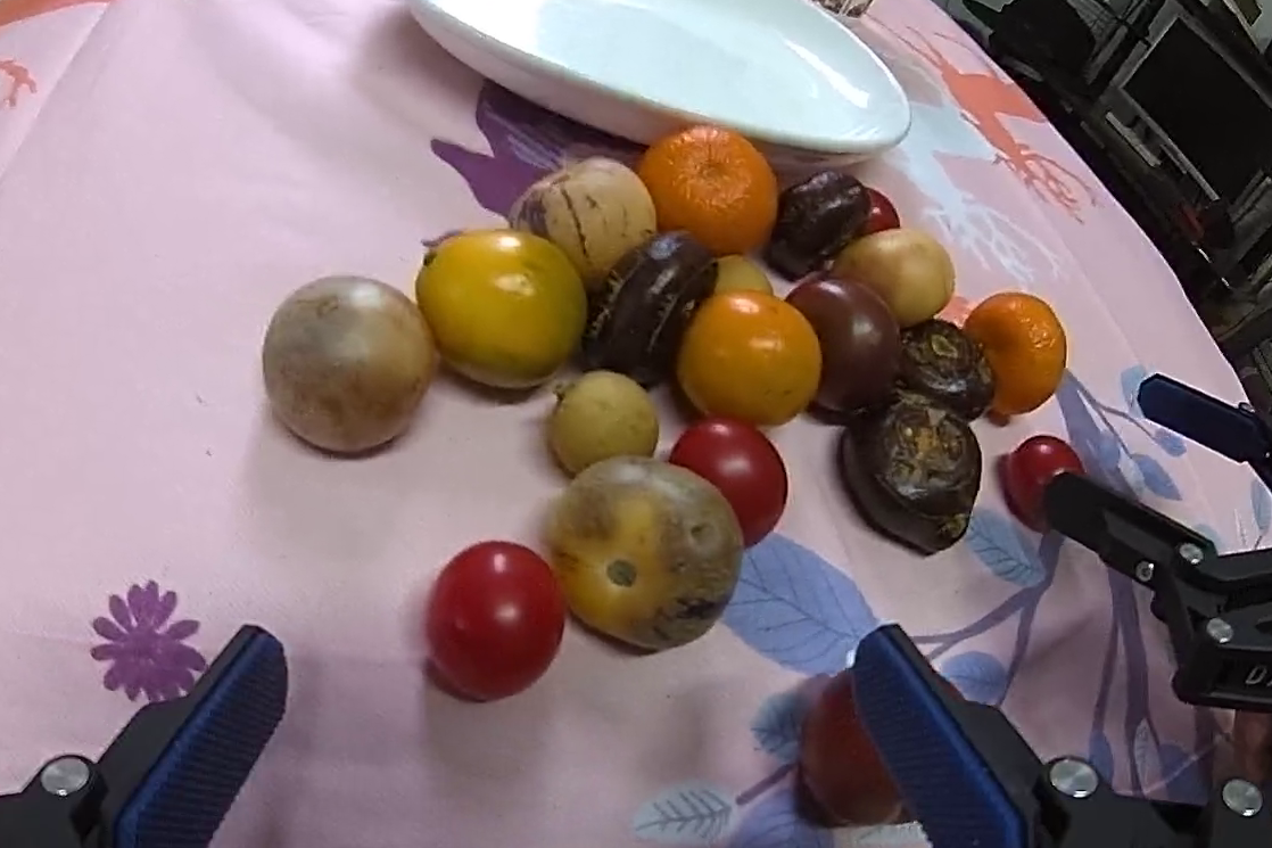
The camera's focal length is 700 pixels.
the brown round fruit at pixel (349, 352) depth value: 14.2 centimeters.
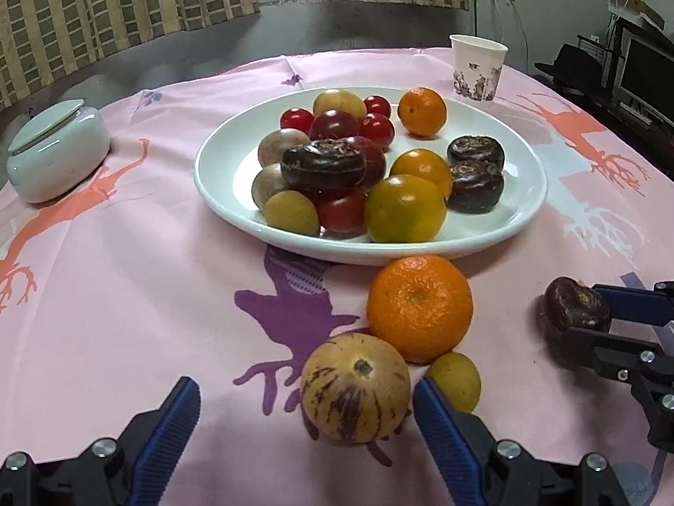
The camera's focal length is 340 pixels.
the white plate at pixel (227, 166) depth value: 24.0 centimeters.
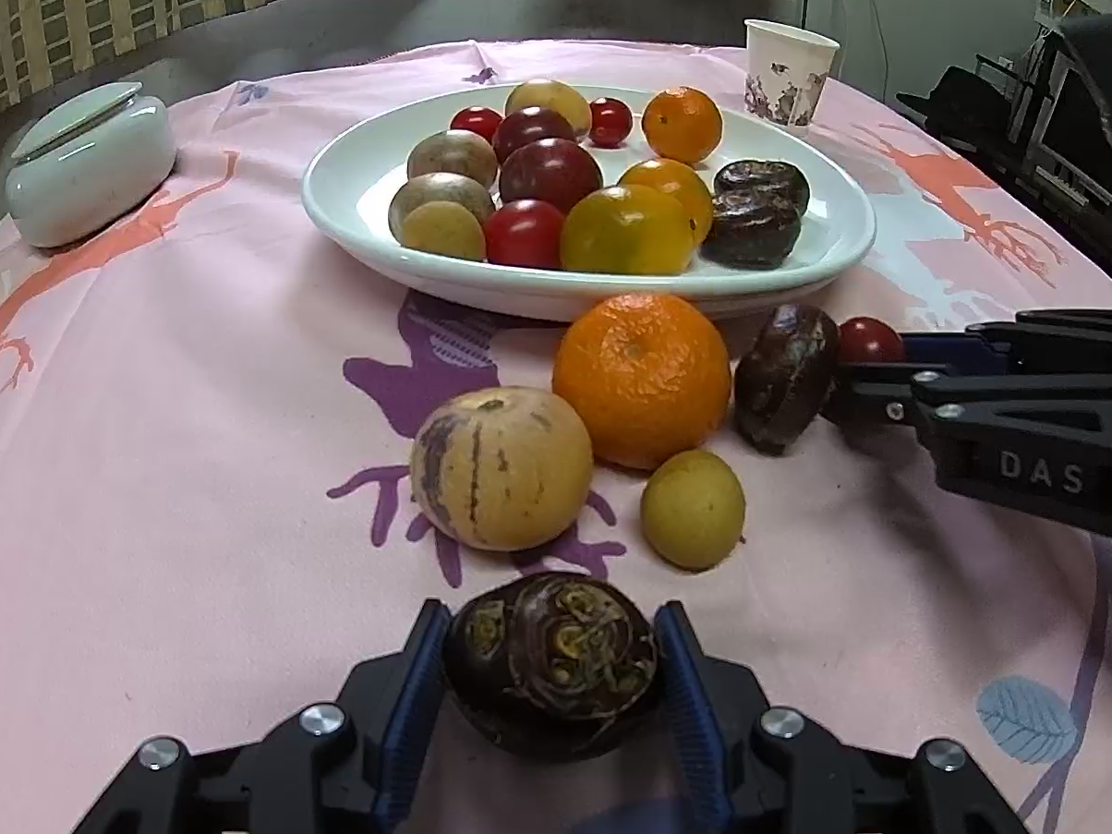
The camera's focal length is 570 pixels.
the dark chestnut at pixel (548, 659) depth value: 9.9 centimeters.
